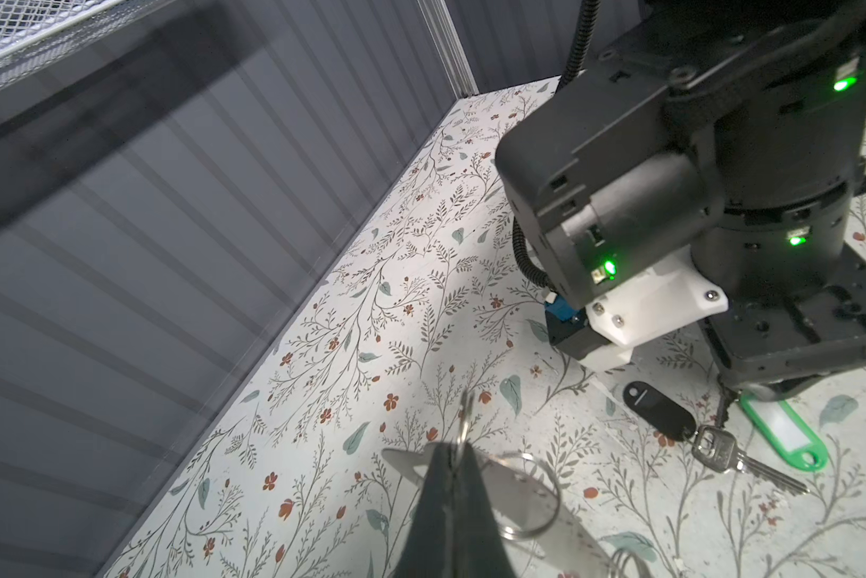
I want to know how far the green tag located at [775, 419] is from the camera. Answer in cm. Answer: Relative to the camera, the green tag located at [775, 419] sits at a depth of 22.3cm.
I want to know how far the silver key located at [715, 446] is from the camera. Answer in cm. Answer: Relative to the camera, the silver key located at [715, 446] sits at a depth of 22.7cm.
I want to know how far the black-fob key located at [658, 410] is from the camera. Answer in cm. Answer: Relative to the camera, the black-fob key located at [658, 410] sits at a depth of 25.3cm.
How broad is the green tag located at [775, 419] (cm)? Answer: A gripper closing on the green tag located at [775, 419] needs an opening of about 2.4cm.
